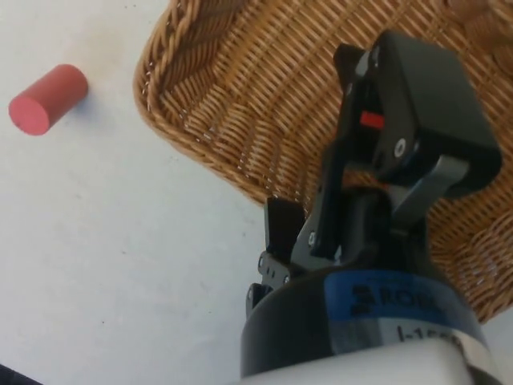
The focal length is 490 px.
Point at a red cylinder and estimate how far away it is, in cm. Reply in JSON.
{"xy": [49, 99], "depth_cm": 32.5}
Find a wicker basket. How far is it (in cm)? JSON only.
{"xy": [241, 104], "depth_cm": 34.4}
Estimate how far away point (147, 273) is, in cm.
48.1
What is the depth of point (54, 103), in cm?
32.8
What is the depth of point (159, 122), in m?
0.301
